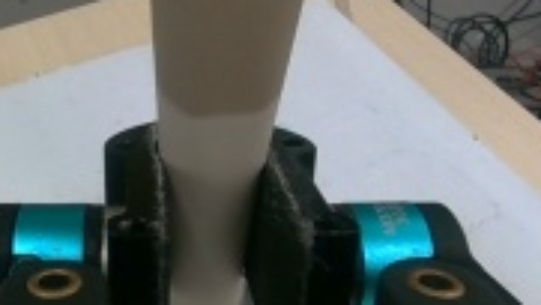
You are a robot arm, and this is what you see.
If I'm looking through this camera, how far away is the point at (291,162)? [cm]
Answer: The depth is 10 cm.
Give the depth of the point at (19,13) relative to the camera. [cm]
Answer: 159 cm.
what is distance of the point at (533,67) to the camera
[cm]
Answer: It's about 164 cm away.
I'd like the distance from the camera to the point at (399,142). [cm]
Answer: Close to 48 cm.
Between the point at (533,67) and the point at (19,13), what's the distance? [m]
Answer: The distance is about 1.24 m.
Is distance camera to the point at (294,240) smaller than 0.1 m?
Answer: Yes.
